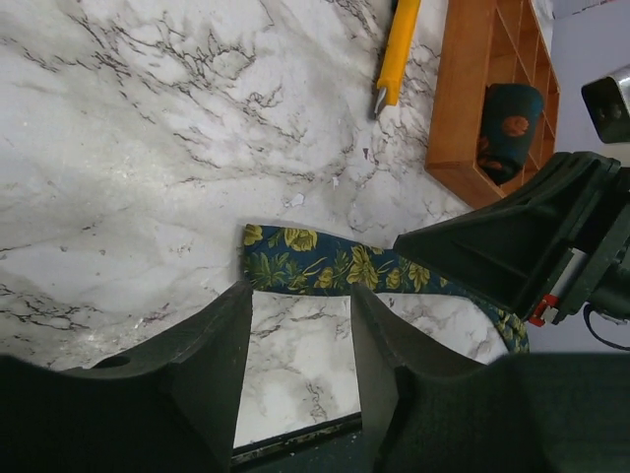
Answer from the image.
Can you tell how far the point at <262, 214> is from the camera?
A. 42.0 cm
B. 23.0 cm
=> B. 23.0 cm
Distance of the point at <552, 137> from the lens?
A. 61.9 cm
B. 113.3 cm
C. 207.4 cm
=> A. 61.9 cm
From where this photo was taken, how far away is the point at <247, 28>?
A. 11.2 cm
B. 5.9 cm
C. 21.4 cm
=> C. 21.4 cm
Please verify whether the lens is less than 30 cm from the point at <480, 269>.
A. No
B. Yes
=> B. Yes
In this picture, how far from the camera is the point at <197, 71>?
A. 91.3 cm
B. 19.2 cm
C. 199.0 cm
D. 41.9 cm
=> B. 19.2 cm
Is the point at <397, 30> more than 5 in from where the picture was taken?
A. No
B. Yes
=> B. Yes
